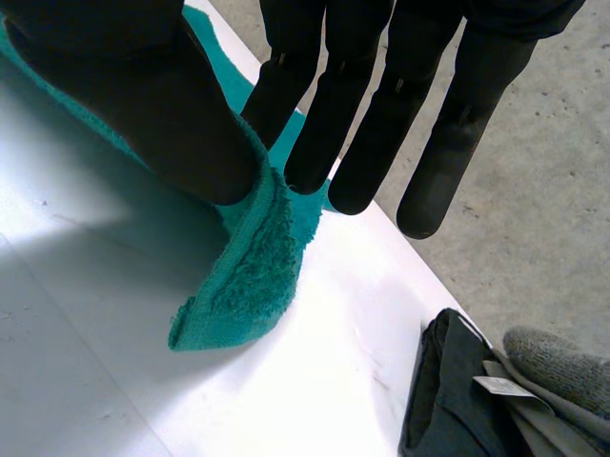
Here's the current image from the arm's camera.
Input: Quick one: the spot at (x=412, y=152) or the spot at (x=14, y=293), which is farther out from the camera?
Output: the spot at (x=412, y=152)
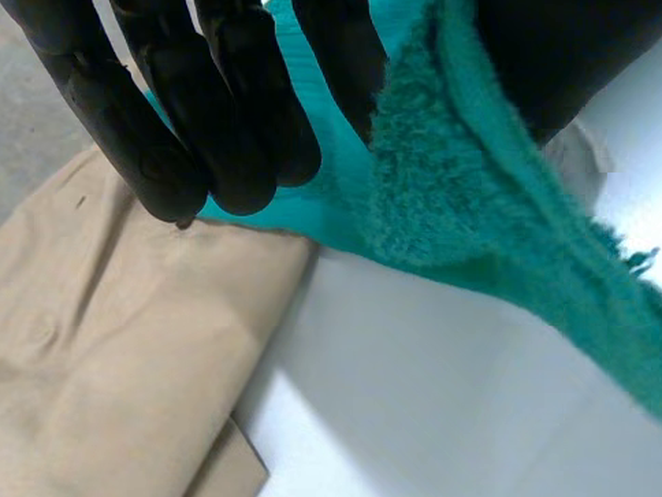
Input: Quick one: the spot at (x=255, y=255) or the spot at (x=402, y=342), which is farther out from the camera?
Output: the spot at (x=255, y=255)
